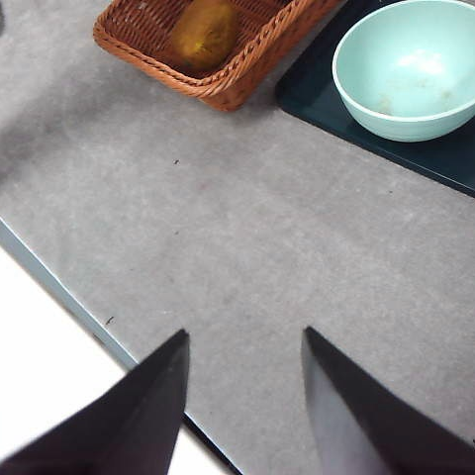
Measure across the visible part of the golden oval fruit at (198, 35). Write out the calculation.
Physical size ~ 6.4 cm
Opposite edges: (171, 35), (237, 35)
Apparent size = 237 - 171 = 66 px
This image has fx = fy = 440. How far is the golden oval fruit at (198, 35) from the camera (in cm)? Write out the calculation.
Depth = focal length * physical size / apparent size = 440 * 6.4 / 66 = 42.7 cm
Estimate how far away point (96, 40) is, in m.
0.443
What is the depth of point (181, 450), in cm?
31.0
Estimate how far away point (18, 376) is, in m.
0.369
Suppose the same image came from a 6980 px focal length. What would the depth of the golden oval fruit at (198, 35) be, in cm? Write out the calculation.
Depth = focal length * physical size / apparent size = 6980 * 6.4 / 66 = 676.8 cm
